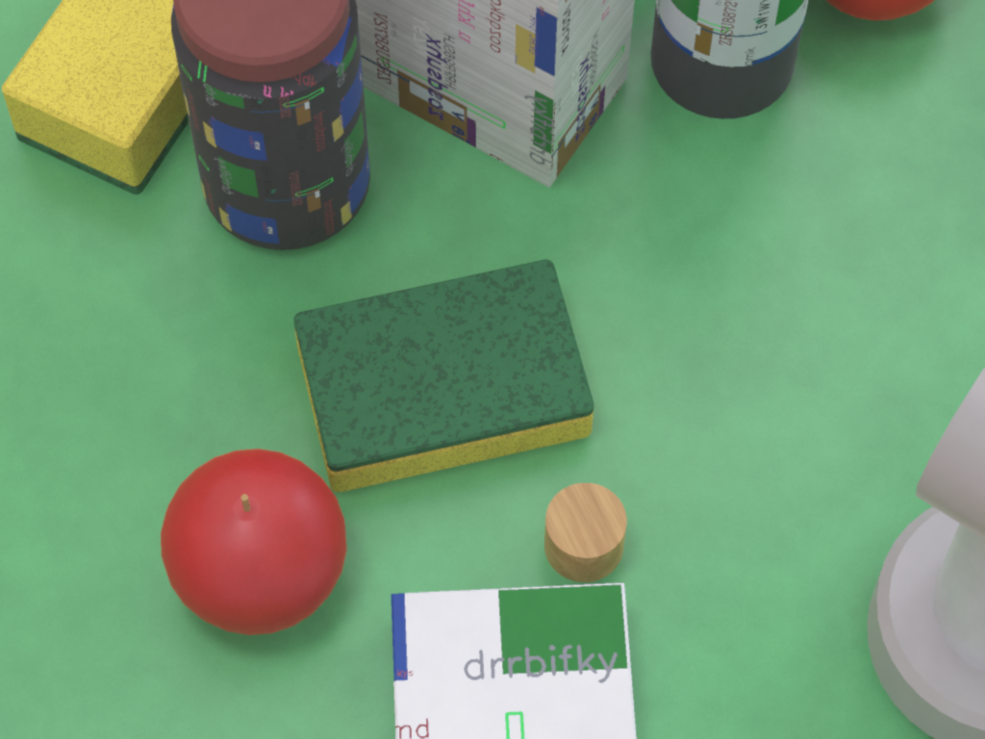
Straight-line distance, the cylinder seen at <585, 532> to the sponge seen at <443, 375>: 8 cm.
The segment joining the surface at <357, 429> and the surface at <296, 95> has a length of 13 cm.
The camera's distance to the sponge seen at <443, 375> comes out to 99 cm.
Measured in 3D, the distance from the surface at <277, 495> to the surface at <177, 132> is 20 cm.
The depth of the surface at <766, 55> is 103 cm.
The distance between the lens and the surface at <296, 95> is 94 cm.
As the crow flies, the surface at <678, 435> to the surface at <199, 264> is 20 cm.
